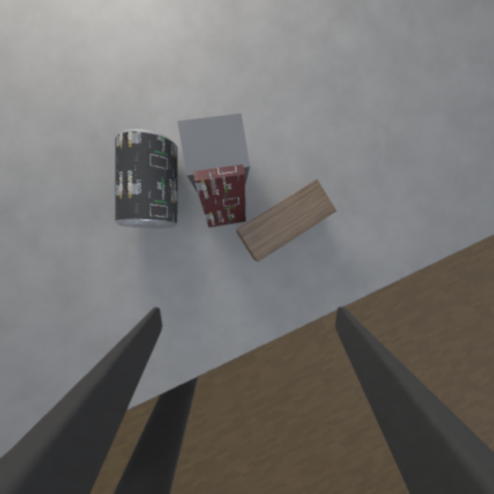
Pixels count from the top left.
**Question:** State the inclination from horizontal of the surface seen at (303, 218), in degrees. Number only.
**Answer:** 0

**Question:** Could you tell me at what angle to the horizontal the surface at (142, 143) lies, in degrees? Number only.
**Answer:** 10

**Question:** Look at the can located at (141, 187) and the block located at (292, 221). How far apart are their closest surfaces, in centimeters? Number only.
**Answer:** 7.9

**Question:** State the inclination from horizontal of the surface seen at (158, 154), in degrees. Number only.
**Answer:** 37

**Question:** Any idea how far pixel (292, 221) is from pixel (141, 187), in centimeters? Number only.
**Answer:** 18.6

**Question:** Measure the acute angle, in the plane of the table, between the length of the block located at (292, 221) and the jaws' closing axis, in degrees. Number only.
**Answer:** 32

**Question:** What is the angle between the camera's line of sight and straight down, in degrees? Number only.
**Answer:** 4

